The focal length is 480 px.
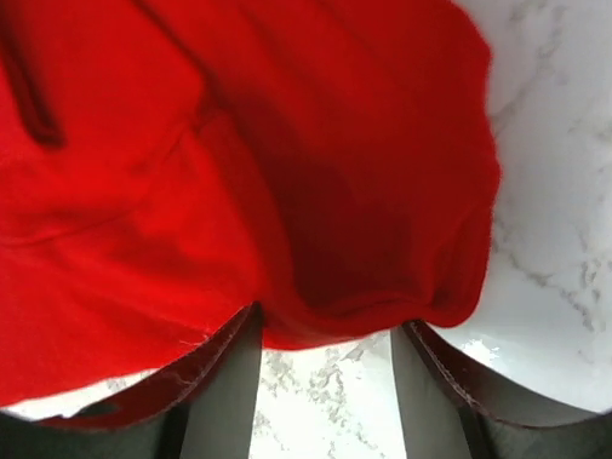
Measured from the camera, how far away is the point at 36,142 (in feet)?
0.540

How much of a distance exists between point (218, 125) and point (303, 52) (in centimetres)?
3.3

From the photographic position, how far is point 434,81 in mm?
110

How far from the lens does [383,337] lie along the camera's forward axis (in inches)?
6.20

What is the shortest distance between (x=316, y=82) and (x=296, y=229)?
0.141ft

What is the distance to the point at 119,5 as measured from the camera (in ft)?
0.434

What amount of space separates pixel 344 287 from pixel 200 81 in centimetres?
7.1

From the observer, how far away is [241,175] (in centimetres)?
13.9

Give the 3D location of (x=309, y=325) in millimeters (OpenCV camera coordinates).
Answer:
(1, 30, 145)

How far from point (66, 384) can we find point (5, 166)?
122 millimetres

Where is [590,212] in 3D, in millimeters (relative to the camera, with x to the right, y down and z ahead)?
(69, -4, 110)

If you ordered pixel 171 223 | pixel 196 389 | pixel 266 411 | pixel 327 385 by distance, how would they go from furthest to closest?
pixel 266 411 → pixel 327 385 → pixel 171 223 → pixel 196 389

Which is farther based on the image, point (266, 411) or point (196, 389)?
point (266, 411)

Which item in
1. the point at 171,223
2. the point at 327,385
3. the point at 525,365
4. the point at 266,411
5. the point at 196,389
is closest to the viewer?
the point at 196,389

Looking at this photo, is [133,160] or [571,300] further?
[133,160]

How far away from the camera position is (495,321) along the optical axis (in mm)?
136

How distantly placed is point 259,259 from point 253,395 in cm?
4.0

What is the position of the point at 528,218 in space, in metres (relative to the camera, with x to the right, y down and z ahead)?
(0.057, -0.003, 0.118)

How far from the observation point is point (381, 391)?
0.171m

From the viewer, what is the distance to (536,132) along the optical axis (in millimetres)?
107

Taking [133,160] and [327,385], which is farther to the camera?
[327,385]

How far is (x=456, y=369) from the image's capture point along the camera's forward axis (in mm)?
90

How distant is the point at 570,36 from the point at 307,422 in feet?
0.555
